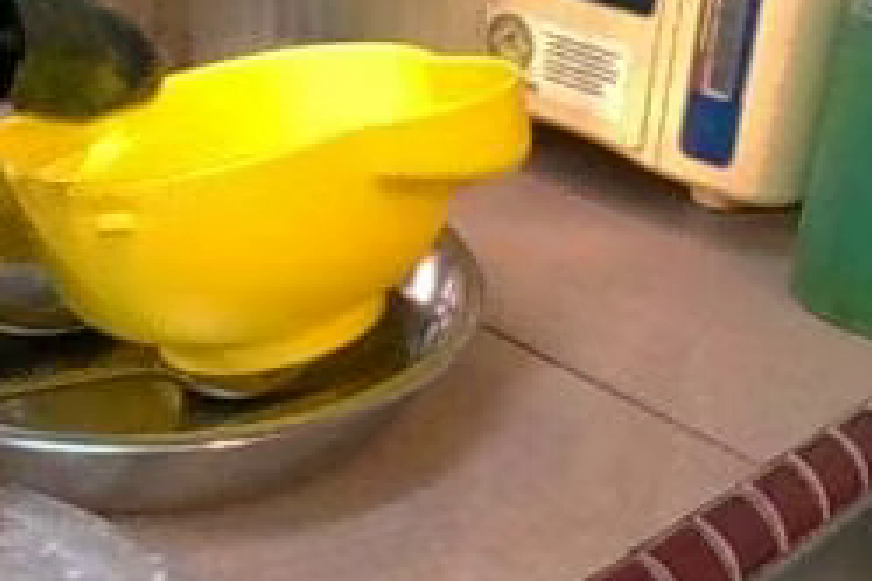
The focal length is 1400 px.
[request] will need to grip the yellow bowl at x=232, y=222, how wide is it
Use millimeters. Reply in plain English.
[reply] The yellow bowl at x=232, y=222 has a width of 107 mm.
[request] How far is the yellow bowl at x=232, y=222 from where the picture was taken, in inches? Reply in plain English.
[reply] The yellow bowl at x=232, y=222 appears at a camera distance of 11.2 in.
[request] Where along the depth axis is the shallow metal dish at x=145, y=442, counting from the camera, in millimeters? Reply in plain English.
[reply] The range from the camera to the shallow metal dish at x=145, y=442 is 270 mm.
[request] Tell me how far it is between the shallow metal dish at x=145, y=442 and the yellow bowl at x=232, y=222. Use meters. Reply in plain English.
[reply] The distance of the shallow metal dish at x=145, y=442 from the yellow bowl at x=232, y=222 is about 0.049 m.
